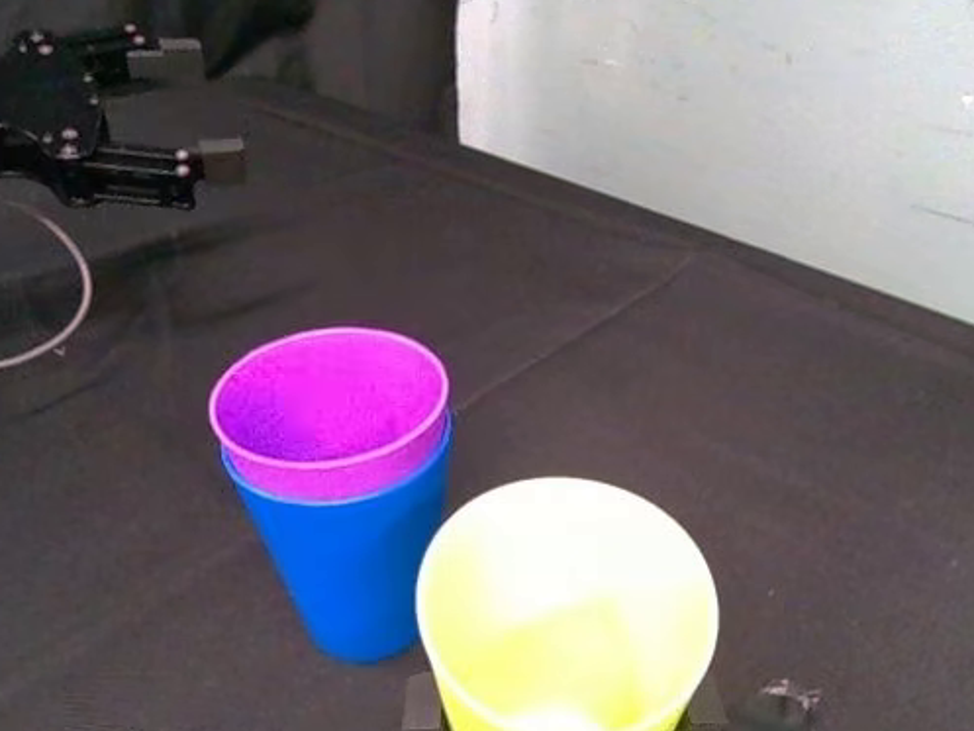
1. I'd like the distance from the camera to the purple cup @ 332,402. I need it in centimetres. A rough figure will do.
Roughly 24 cm.
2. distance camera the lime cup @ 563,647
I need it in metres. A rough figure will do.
I'd estimate 0.19 m.
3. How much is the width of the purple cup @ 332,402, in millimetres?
Around 62 mm across.
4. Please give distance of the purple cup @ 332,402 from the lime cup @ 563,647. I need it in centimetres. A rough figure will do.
That's roughly 11 cm.
